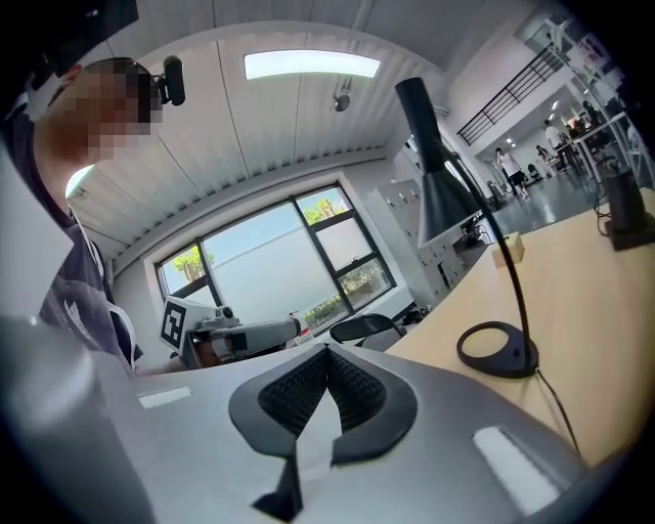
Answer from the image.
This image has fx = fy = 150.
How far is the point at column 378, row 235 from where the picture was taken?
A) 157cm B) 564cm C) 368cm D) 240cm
D

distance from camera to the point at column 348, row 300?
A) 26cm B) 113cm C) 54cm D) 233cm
D

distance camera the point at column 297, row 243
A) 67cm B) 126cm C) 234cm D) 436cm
C

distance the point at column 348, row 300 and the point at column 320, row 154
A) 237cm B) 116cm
A

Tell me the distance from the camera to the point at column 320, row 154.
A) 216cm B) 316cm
A

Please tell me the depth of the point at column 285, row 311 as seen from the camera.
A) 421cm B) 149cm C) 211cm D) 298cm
C

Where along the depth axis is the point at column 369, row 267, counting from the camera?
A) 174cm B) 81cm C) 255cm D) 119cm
C

